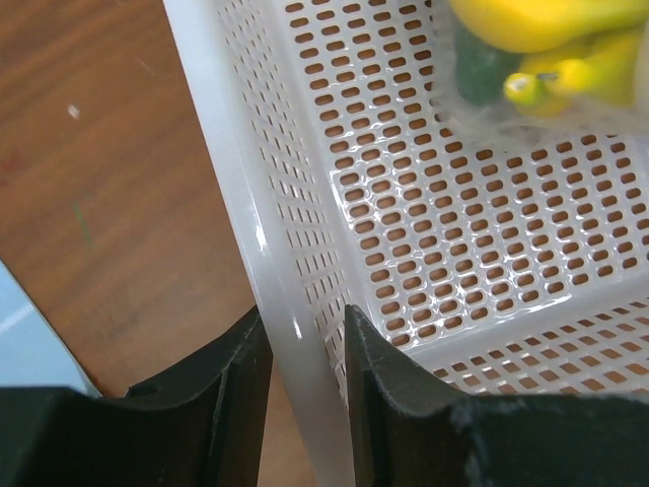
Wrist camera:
additional distance the spot at pixel <220, 273> beyond the spot at pixel <634, 366> - 0.055m
the spot at pixel <630, 282> camera depth - 0.207m
the spot at pixel <416, 161> / the spot at pixel <93, 293> distance - 0.192m
sensor-to-spot at pixel <113, 205> distance - 0.221m
